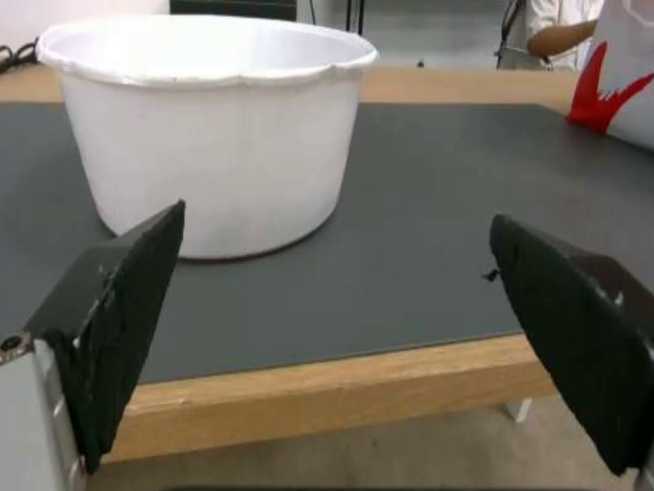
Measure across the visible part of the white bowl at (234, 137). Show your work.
Physical size: about 17.7 cm
Edge pixels: (75, 137), (350, 137)
Size in pixels = 350 - 75 = 275 px
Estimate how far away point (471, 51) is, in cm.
307.3
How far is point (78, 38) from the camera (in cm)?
30.3
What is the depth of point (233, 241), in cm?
25.9
